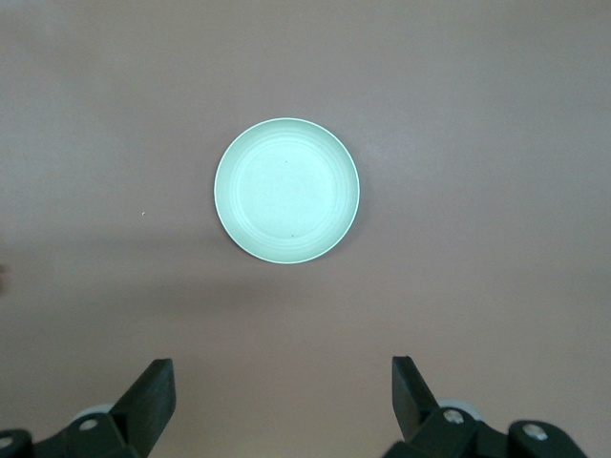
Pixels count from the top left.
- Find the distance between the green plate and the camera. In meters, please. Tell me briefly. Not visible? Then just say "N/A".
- It's 0.59 metres away.
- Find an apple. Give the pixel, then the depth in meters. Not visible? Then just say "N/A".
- N/A
